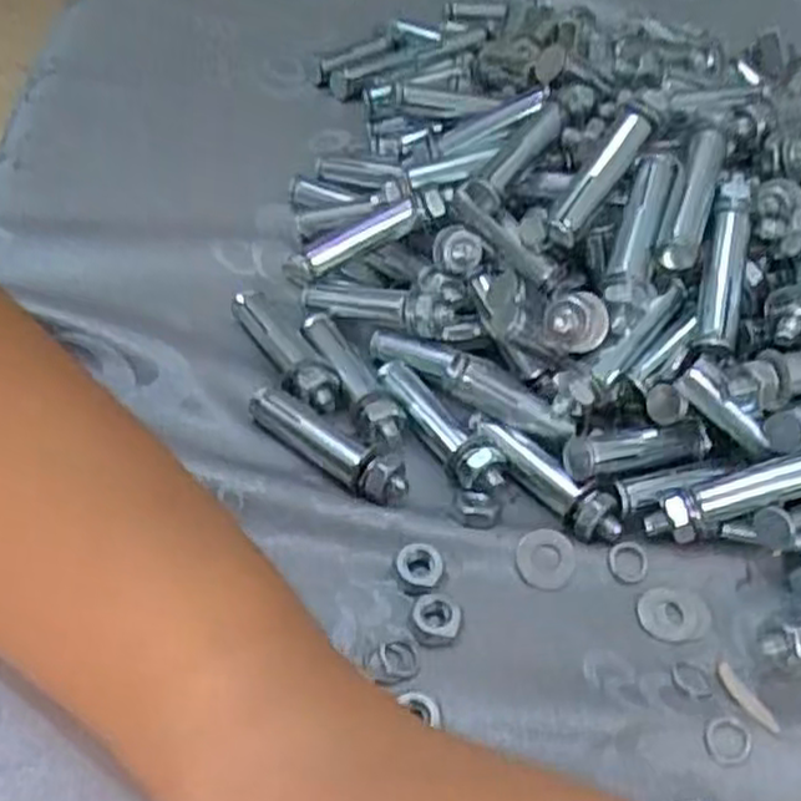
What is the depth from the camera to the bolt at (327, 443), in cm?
26.6
